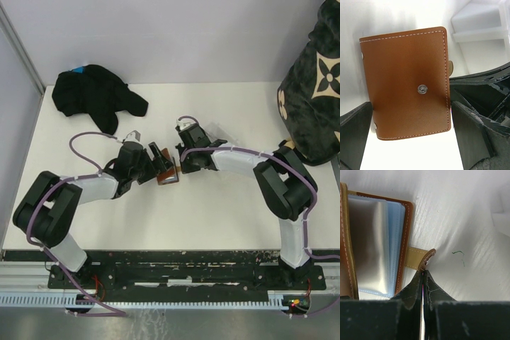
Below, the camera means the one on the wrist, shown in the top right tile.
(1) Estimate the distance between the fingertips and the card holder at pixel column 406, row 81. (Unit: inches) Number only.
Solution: 0.9
